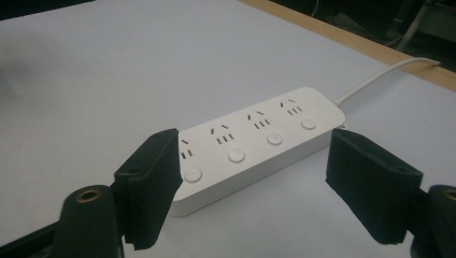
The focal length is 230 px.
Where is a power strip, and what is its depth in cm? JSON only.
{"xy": [245, 144], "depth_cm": 21.9}
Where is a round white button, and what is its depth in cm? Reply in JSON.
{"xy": [274, 137], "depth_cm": 22.3}
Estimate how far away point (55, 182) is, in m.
0.22
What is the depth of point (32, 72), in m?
0.34
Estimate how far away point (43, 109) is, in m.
0.29
